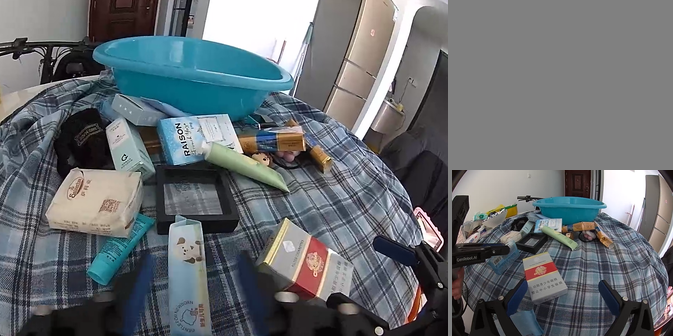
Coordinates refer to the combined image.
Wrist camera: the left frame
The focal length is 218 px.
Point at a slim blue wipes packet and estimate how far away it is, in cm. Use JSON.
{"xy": [191, 279], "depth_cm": 12.1}
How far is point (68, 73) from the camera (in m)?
0.894
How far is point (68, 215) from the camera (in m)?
0.155
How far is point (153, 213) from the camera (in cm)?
20.1
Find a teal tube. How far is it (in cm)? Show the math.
Location: (120, 249)
Edges: (108, 237), (129, 254)
Apparent size = sqrt((129 - 108)^2 + (254 - 237)^2) = 27 px
Actual size ≈ 2.0 cm
Depth = focal length * actual size / apparent size = 218 * 2.0 / 27 = 16.1 cm
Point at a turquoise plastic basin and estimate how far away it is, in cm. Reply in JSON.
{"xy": [195, 73], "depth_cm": 21.2}
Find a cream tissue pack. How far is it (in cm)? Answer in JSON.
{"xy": [97, 202], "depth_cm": 16.4}
